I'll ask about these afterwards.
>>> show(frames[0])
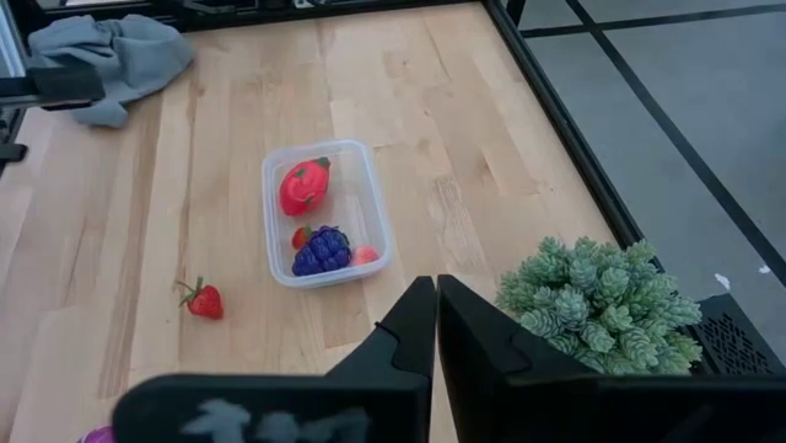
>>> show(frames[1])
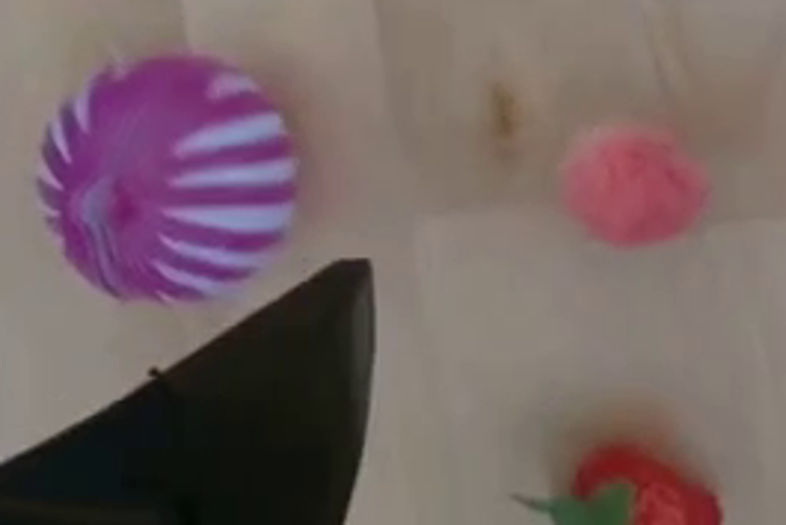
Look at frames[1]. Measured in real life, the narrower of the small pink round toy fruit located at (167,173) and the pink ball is the pink ball.
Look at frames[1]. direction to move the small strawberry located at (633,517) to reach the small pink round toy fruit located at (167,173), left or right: left
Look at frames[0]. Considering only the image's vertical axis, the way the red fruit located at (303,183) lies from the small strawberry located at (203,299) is up.
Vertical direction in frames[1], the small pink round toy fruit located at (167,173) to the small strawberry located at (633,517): down.
